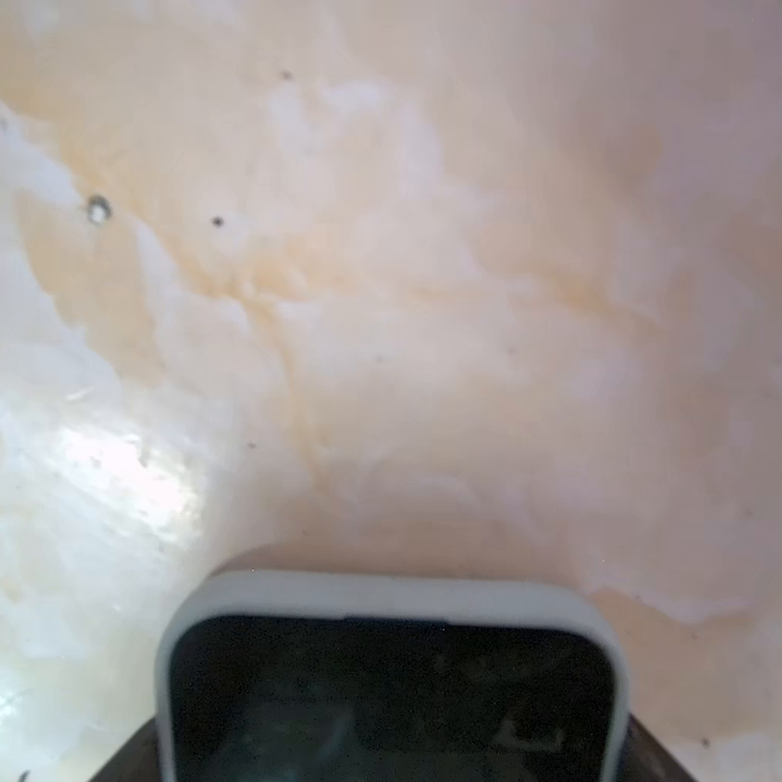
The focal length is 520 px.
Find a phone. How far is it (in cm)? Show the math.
Position in the image: (394, 725)
Edges: (160, 750), (619, 750)
Span in pixels = 619 - 160 = 459 px
Physical span: about 7.0 cm
Depth = focal length * physical span / span in pixels = 520 * 7.0 / 459 = 7.9 cm
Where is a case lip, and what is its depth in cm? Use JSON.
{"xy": [322, 595], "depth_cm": 7.9}
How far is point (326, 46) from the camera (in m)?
0.071
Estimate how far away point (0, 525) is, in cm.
8.7
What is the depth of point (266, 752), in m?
0.078
